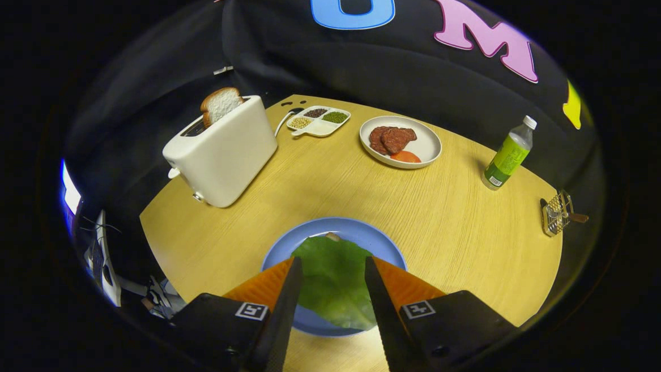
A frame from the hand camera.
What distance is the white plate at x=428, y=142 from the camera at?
About 403 mm.
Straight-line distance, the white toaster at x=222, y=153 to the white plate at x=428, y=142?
About 444 mm.
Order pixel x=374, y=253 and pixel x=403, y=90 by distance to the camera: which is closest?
Pixel x=374, y=253.
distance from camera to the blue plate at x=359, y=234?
About 250 mm.
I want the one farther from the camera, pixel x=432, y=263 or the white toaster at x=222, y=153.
The white toaster at x=222, y=153.
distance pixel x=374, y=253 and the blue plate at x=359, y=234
About 37 mm.
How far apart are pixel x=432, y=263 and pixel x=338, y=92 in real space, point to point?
About 660 mm.
